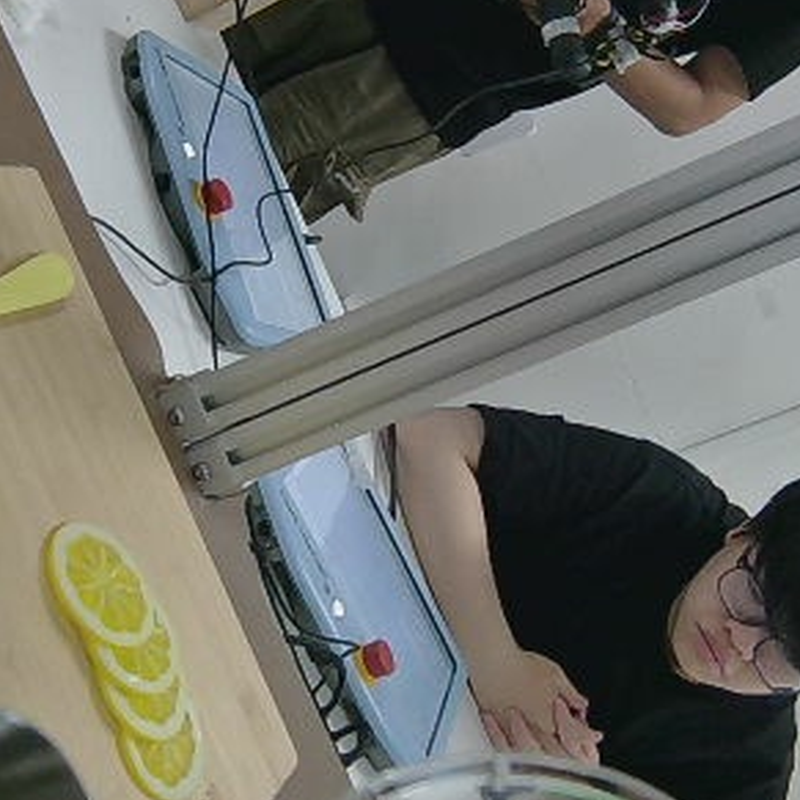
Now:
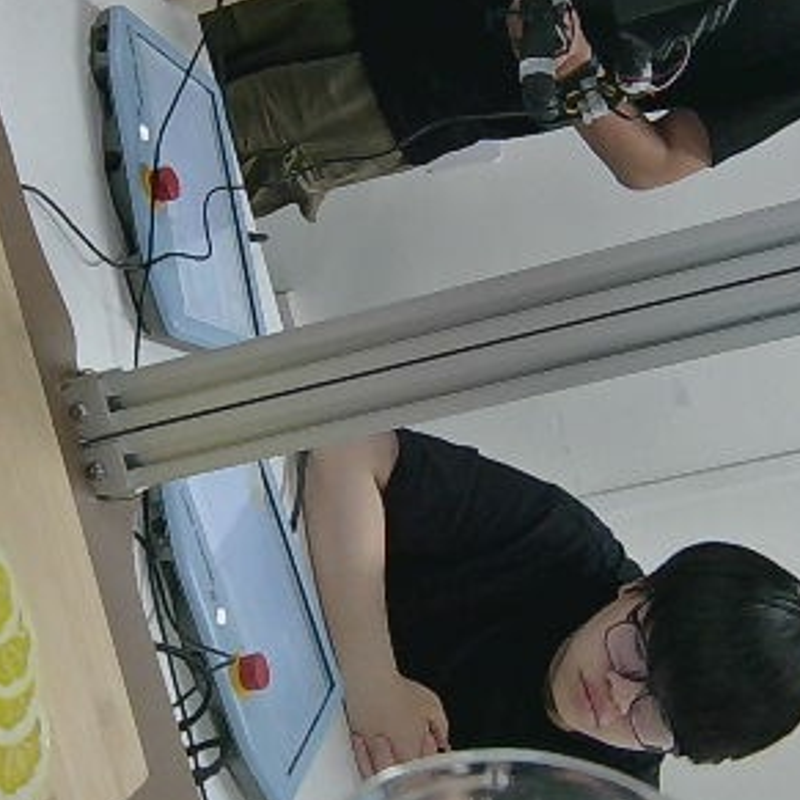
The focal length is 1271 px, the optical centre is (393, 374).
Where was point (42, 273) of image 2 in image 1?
[119, 288]
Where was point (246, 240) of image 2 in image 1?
[302, 243]
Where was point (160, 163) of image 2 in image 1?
[209, 177]
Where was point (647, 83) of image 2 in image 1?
[675, 21]
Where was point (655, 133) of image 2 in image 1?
[688, 75]
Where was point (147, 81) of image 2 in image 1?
[183, 99]
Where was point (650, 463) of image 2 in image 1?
[734, 409]
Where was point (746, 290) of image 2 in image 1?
out of view
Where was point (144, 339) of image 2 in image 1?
[221, 350]
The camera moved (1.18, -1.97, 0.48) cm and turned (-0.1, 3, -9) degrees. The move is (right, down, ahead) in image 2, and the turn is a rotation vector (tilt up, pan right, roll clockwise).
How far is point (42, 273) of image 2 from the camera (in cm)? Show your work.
In image 1: (119, 288)
Lens distortion: small
Without the rotation = (119, 288) rotated by (0.1, -3, 9) degrees = (66, 237)
Shift in y = 237 - 273 = -36 px
Pixels from centre = 237 - 374 = -137 px
Depth = (focal length * move down - pixels from centre * move ahead) / shift = (1271 * (-1.97) - (-137) * 0.48) / (-36) = (-2503.87 - (-65.76)) / (-36) = -2438.11 / (-36) = 67.7 cm
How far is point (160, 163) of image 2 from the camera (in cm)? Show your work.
In image 1: (209, 177)
Lens distortion: small
Without the rotation = (209, 177) rotated by (0.1, -3, 9) degrees = (174, 141)
Shift in y = 141 - 163 = -22 px
Pixels from centre = 141 - 374 = -233 px
Depth = (focal length * move down - pixels from centre * move ahead) / shift = (1271 * (-1.97) - (-233) * 0.48) / (-22) = (-2503.87 - (-111.84)) / (-22) = -2392.03 / (-22) = 108.7 cm
